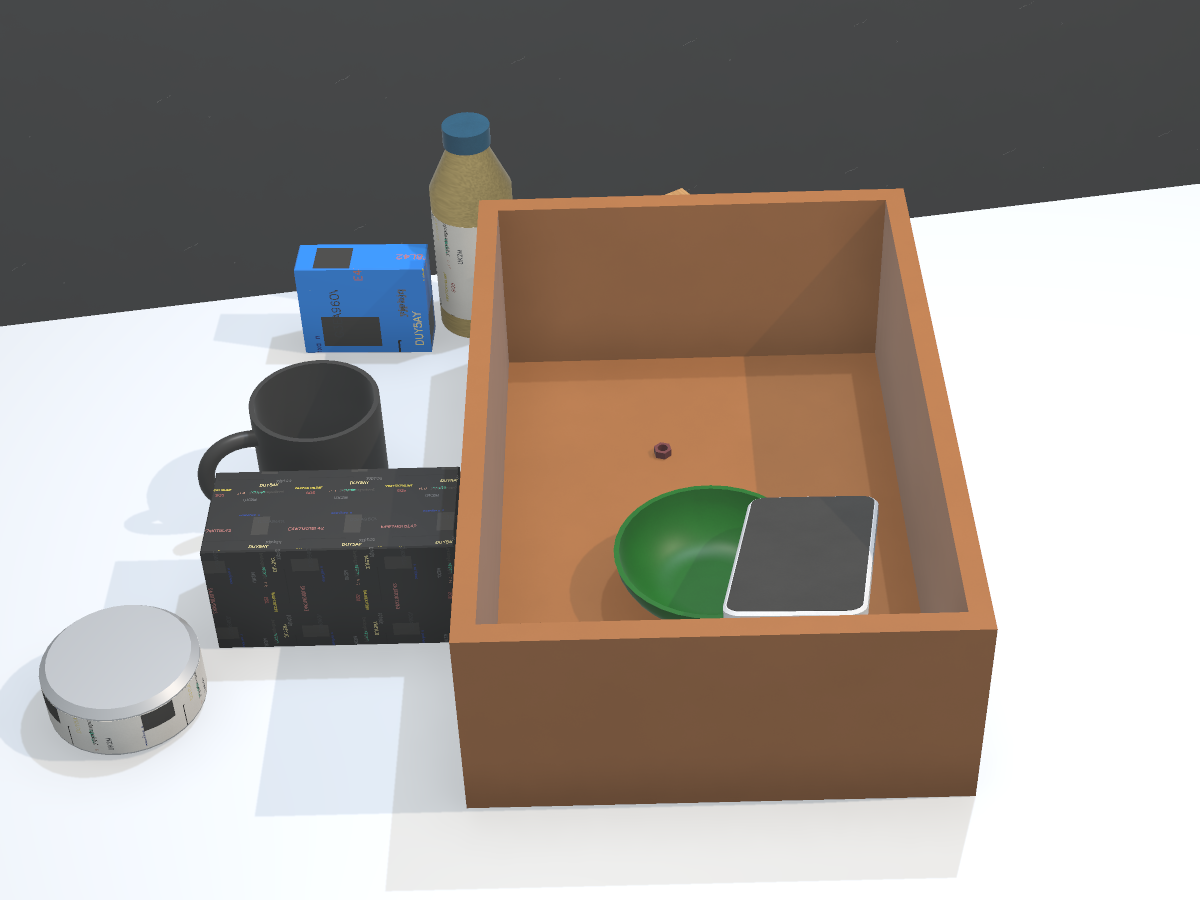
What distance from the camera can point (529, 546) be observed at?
1.216m

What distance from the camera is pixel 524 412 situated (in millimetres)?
1311

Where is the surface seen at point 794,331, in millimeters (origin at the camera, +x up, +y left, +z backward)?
(76, -124, -1336)

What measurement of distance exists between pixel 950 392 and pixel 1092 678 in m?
0.253

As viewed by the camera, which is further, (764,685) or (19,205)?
(19,205)

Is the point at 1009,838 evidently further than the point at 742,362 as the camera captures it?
No

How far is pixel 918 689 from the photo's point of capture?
1016 millimetres

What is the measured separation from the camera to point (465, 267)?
4.395ft

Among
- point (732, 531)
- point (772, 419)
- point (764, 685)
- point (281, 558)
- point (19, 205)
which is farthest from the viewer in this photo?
point (19, 205)

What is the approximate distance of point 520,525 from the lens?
1.230 m

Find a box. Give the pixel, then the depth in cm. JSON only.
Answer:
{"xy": [331, 556], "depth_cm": 111.9}

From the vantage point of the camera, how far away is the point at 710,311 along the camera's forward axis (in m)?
1.325

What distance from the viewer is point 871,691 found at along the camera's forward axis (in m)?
1.017

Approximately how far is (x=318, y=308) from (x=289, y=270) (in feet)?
1.501

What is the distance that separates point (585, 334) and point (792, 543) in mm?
272

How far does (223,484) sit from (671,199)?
0.328 meters

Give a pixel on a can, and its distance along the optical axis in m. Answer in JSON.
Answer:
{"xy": [123, 679], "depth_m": 1.099}

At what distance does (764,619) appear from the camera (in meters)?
1.000

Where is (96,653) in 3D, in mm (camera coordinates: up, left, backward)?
(-108, 268, -1114)
